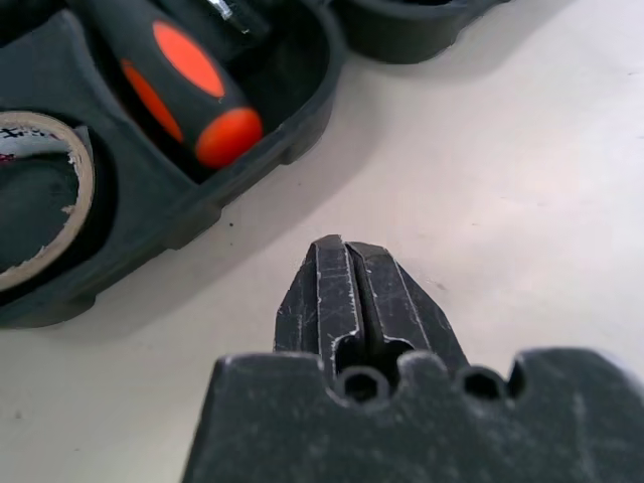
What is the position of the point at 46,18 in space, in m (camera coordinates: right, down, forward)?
(-0.093, -0.075, 0.136)

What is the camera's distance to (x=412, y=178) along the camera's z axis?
0.449 feet

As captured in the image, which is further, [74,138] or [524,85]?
[524,85]

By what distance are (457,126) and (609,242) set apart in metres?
0.06

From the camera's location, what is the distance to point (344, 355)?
6.3cm

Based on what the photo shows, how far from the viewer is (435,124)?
14.3 centimetres

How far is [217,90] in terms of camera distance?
0.12 m

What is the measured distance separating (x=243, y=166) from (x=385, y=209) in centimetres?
5.0

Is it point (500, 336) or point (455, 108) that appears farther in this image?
point (455, 108)

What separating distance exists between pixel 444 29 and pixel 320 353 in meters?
0.12

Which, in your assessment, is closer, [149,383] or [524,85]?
[149,383]

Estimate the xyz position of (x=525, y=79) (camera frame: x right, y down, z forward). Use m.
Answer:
(0.076, -0.058, 0.148)

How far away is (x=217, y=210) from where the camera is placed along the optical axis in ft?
0.39

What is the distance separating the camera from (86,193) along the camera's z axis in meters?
0.11

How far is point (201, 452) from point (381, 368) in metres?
0.03

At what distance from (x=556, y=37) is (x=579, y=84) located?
2.1 cm

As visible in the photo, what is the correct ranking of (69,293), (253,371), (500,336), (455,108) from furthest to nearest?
(455,108)
(500,336)
(69,293)
(253,371)

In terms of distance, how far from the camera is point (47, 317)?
10.6 cm

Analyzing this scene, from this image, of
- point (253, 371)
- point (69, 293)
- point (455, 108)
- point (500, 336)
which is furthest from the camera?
point (455, 108)

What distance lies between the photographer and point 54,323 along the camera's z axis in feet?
0.38

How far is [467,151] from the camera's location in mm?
140

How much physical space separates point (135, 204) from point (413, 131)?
3.71 inches

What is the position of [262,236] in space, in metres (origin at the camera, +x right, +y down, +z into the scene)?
(-0.018, 0.000, 0.129)
